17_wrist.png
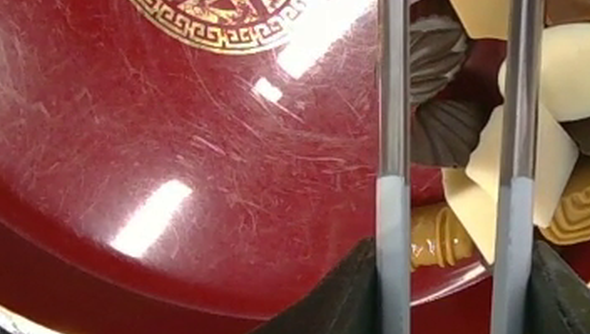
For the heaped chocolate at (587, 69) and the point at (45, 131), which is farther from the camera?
the point at (45, 131)
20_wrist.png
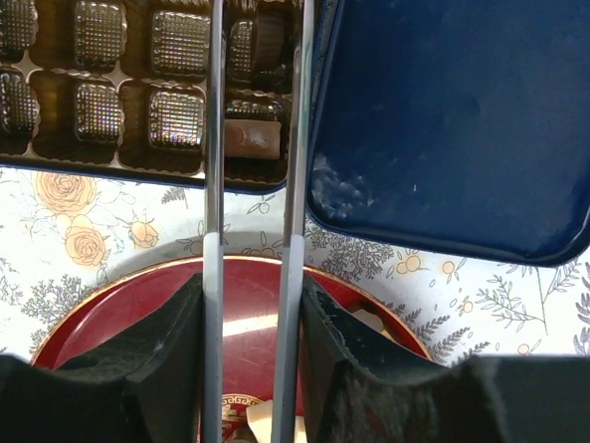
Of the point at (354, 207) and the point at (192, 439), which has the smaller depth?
the point at (192, 439)
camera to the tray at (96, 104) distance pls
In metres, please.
~0.239m
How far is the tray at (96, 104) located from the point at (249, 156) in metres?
~0.094m
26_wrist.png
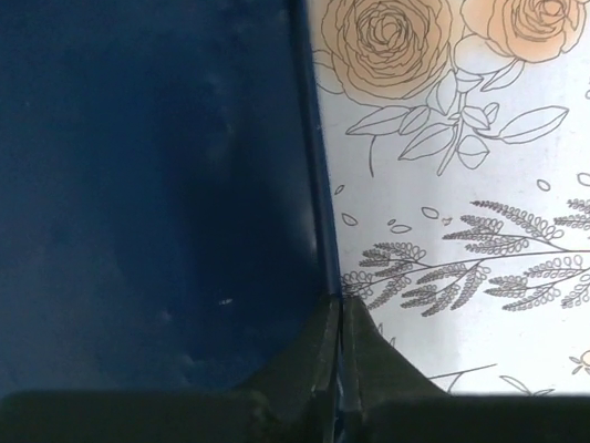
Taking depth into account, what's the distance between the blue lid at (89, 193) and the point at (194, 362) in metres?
~0.065m
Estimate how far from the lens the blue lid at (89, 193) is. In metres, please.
~0.161m
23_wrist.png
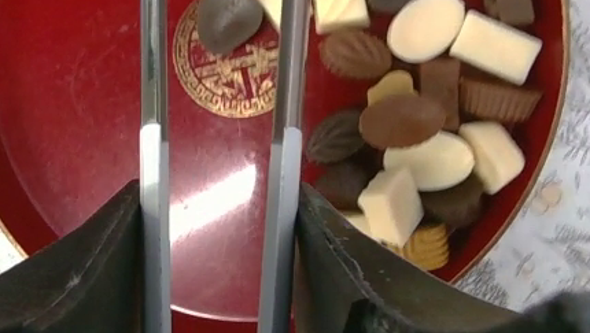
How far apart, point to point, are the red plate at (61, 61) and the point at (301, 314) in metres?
~0.244m
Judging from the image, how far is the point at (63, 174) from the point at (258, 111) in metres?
~0.111m
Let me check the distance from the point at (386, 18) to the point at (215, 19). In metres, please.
~0.083m
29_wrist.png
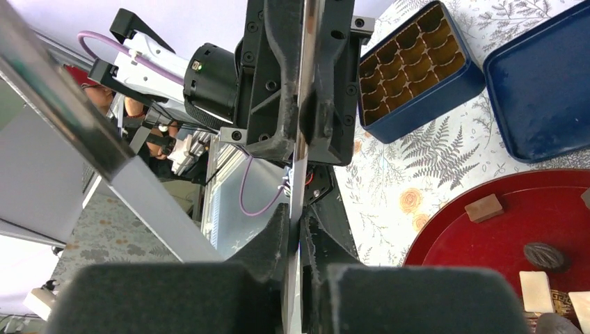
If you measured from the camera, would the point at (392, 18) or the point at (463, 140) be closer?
the point at (463, 140)
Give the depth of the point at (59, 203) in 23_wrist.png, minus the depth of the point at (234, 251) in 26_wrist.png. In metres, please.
0.155m
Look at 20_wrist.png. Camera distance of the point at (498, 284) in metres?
~0.300m
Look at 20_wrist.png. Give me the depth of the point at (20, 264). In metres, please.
~0.267m
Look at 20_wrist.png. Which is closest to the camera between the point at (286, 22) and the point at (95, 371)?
the point at (95, 371)
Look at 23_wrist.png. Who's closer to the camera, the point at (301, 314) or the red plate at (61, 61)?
the point at (301, 314)
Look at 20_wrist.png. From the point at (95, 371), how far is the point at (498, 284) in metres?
~0.289m
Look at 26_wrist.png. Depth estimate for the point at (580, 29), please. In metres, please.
~0.127m
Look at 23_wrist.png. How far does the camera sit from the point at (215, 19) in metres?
~0.282m
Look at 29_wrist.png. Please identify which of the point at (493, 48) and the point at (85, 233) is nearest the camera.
the point at (493, 48)
